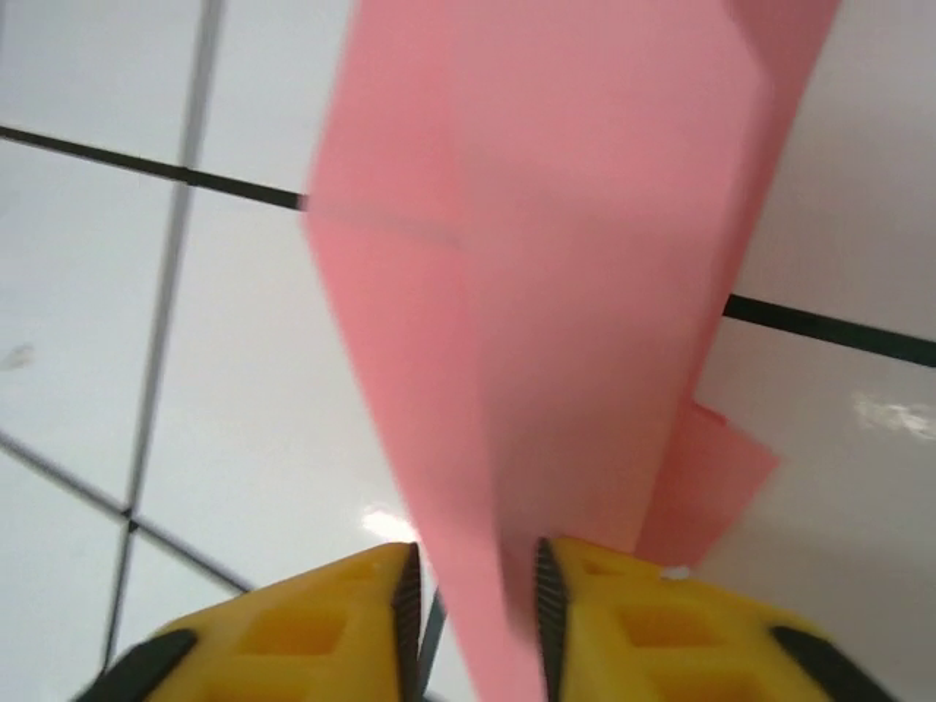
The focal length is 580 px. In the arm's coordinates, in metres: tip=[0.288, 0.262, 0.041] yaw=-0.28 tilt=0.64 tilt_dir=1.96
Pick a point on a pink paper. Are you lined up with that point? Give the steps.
Pink paper: at (537, 196)
Spot straight below the gripper: (530, 532)
Gap right in the picture ≈ 0.004 m
Gap up in the picture ≈ 0.066 m
Picture right, in the arm's axes = (cos(yaw), sin(yaw)) = (cos(-0.28), sin(-0.28)) = (0.961, -0.276)
Picture up, in the arm's axes = (-sin(yaw), cos(yaw)) = (0.276, 0.961)
Move = gap right * picture right + gap up * picture up = 0.004 * (0.961, -0.276) + 0.066 * (0.276, 0.961) = (0.022, 0.062) m
Goal = tip + move = (0.288, 0.262) + (0.022, 0.062) = (0.310, 0.324) m
Distance to move = sqrt(0.022^2 + 0.062^2) = 0.066 m
Lined up (within 0.02 m)? 0.066 >= 0.02, so no
